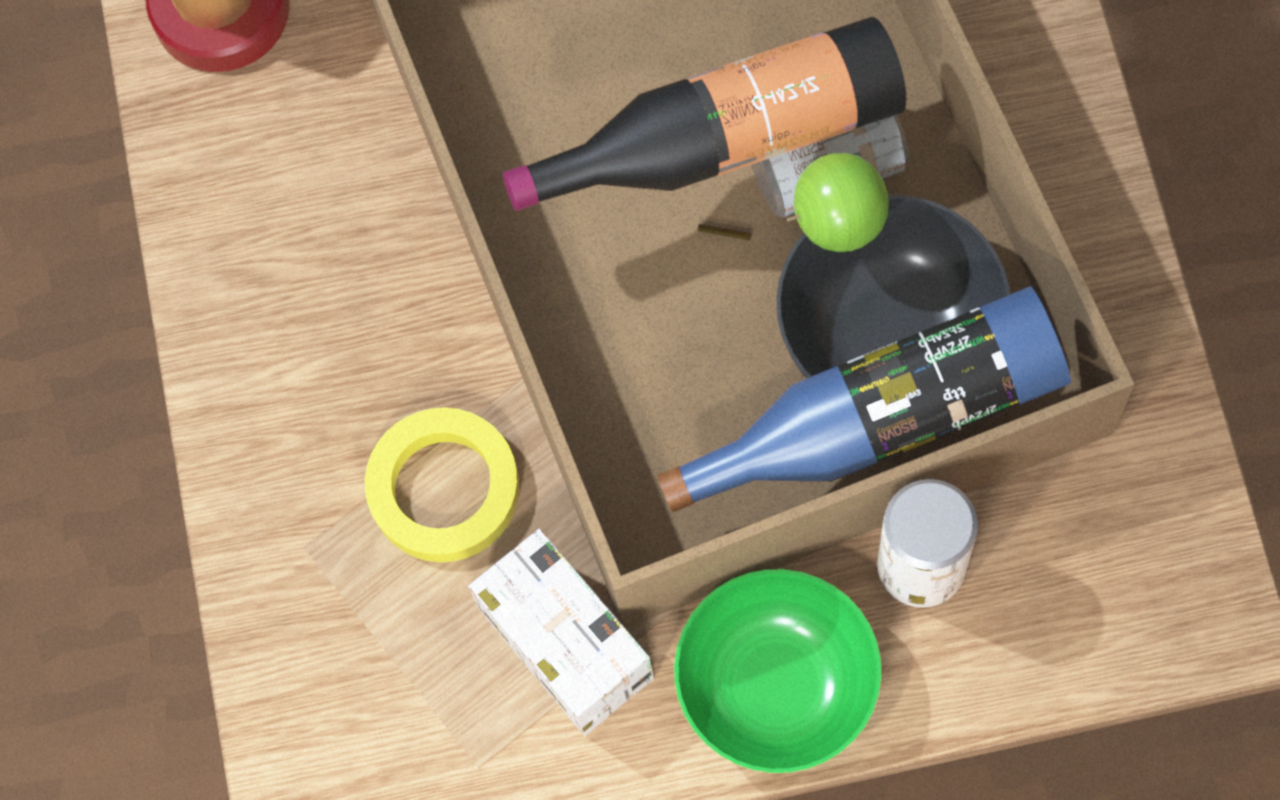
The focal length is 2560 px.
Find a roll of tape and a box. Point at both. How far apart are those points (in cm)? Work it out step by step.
Roll of tape: pixel (422, 436), depth ≈ 194.7 cm
Box: pixel (562, 632), depth ≈ 184.1 cm
Offset across the image ≈ 17.7 cm
Depth offset = 194.7 - 184.1 = 10.6 cm
Straight-line distance = sqrt(offset across the image^2 + depth offset^2) = sqrt(17.7^2 + 10.6^2) = 20.6 cm
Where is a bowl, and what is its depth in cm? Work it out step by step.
Pixel: (777, 671)
Edge pixels: (674, 671), (880, 671)
Span in the image = 880 - 674 = 206 px
True span ≈ 15.0 cm
Depth = focal length * true span / span in the image = 2560 * 15.0 / 206 = 186.4 cm
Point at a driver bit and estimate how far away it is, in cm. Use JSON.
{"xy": [724, 232], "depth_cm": 200.3}
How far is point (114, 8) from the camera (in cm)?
210.2
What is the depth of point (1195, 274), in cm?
290.6
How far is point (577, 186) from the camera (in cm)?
188.4
